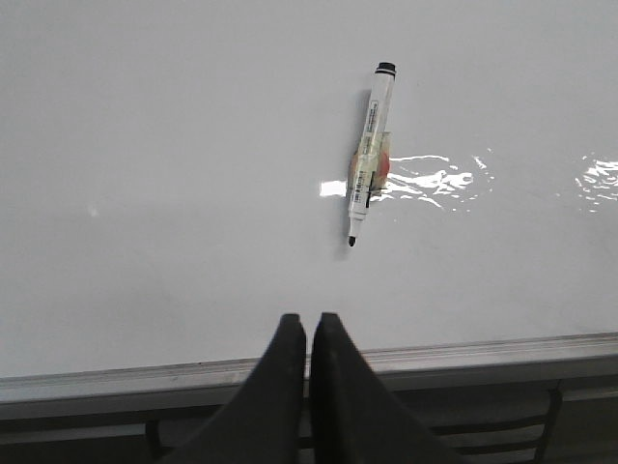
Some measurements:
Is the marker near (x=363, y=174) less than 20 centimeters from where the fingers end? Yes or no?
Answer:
No
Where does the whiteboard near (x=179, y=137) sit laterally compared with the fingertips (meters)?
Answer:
Left 0.097 meters
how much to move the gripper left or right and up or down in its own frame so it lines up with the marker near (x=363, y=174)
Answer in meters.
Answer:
Right 0.044 meters / down 0.025 meters
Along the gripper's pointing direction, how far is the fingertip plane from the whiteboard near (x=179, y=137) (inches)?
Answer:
10.6 inches
